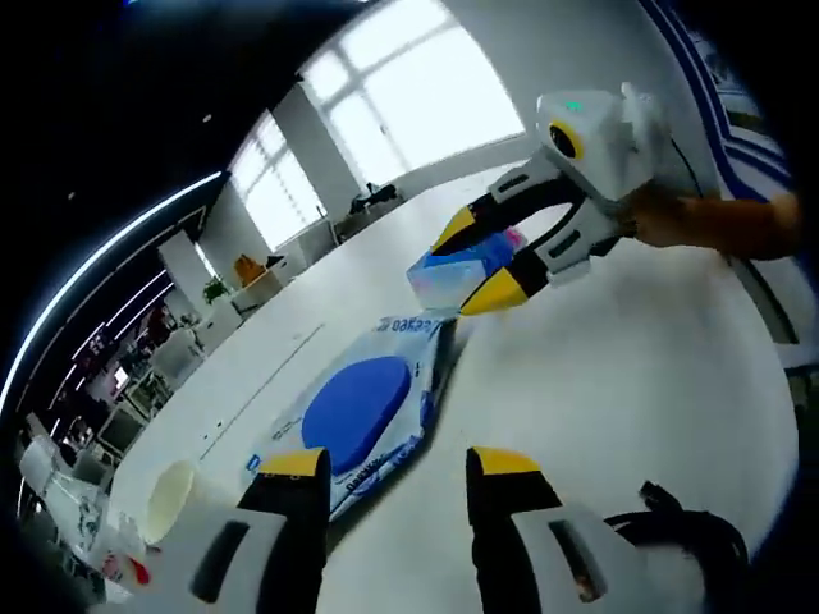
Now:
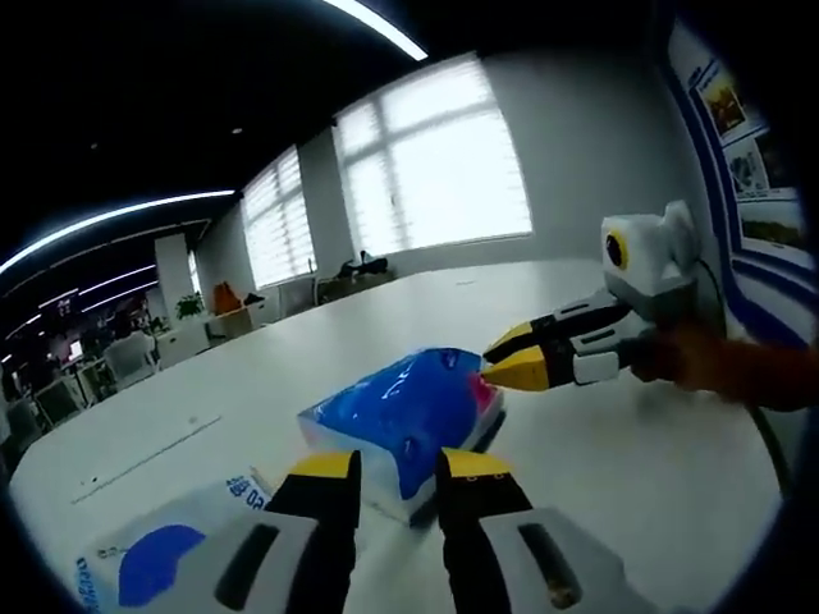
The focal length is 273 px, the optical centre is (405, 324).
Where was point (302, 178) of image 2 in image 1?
[285, 136]
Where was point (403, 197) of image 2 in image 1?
[390, 125]
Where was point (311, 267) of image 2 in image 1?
[321, 213]
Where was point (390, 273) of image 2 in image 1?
[400, 196]
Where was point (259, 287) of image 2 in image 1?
[274, 248]
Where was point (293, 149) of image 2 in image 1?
[267, 113]
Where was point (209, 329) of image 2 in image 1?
[237, 306]
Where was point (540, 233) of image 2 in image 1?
[531, 131]
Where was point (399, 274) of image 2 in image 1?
[409, 195]
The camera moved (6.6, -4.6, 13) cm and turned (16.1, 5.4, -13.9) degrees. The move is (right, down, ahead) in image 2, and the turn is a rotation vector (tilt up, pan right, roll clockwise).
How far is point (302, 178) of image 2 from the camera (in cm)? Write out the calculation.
Match in image 1: (285, 136)
Lens distortion: too large to triangulate
Estimated depth: about 315.7 cm
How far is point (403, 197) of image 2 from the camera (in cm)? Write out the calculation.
Match in image 1: (390, 125)
Lens distortion: too large to triangulate
Estimated depth: about 253.0 cm
